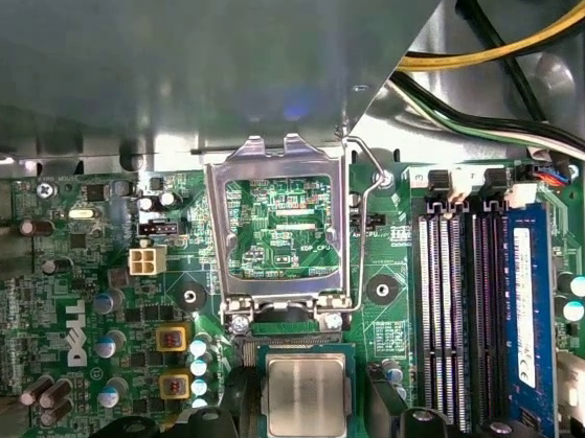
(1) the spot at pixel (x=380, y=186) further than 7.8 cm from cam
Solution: yes
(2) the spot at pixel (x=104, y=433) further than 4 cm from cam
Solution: yes
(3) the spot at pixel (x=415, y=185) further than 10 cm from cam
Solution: yes
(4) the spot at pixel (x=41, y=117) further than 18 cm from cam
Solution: no
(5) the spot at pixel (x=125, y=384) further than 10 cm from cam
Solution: yes
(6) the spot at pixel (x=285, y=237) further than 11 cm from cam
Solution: yes
